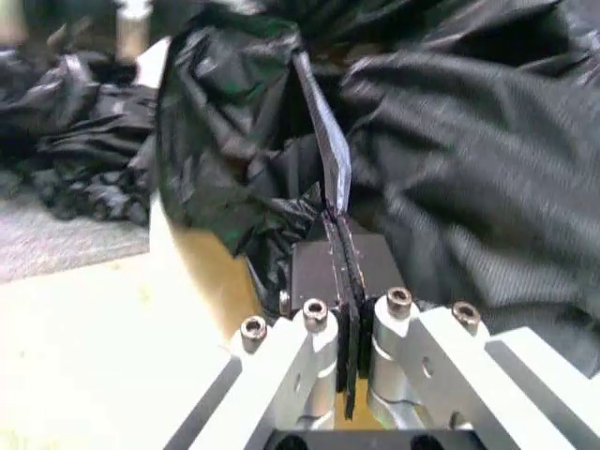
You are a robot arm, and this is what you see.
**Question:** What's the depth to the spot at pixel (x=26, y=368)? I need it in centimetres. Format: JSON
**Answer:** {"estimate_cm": 42.6}

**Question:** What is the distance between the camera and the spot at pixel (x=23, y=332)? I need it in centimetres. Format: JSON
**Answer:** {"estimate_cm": 46.2}

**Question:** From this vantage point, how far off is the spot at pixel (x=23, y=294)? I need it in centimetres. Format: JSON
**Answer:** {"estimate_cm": 50.9}

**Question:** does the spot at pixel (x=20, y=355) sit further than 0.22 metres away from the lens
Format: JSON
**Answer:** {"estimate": true}

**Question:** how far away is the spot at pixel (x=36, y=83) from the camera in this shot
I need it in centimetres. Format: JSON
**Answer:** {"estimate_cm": 69.0}

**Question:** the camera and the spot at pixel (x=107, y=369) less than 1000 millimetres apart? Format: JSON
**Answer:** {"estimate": true}

